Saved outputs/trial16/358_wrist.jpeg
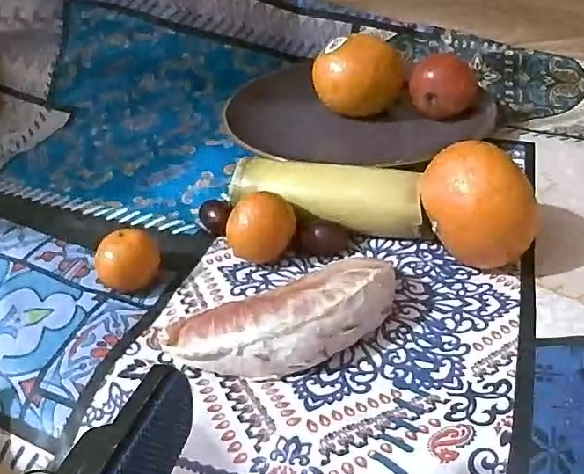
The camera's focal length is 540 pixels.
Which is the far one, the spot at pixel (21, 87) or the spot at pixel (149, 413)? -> spot at pixel (21, 87)
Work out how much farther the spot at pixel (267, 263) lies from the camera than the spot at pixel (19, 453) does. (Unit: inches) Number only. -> 3.0
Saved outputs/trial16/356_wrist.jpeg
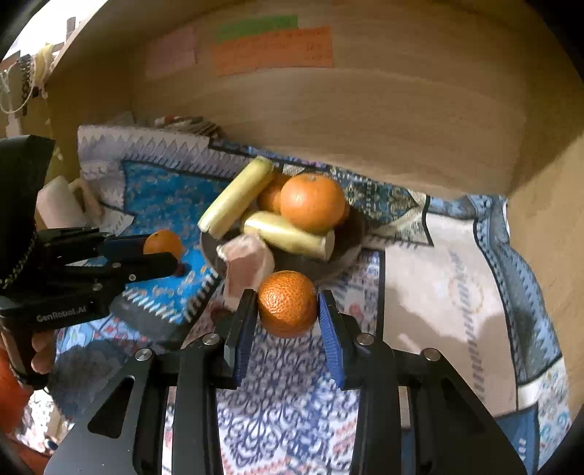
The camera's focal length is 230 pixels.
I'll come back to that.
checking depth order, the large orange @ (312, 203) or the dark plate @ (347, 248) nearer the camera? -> large orange
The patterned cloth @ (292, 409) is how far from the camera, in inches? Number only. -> 5.2
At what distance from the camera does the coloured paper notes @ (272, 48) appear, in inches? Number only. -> 9.4
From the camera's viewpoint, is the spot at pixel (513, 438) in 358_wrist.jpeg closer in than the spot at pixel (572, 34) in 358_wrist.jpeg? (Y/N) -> Y.
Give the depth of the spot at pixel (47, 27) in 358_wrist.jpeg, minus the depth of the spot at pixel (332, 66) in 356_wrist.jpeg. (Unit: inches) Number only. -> 7.7
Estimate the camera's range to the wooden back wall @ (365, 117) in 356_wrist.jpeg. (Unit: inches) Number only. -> 10.8
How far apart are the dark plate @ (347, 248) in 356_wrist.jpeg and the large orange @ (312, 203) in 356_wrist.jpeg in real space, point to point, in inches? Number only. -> 3.0
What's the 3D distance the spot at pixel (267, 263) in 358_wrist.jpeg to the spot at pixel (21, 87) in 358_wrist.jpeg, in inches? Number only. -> 14.1
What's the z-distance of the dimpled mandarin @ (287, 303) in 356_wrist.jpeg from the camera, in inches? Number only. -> 4.3
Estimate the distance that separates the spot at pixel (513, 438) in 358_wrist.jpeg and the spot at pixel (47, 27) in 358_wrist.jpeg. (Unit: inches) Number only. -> 18.8
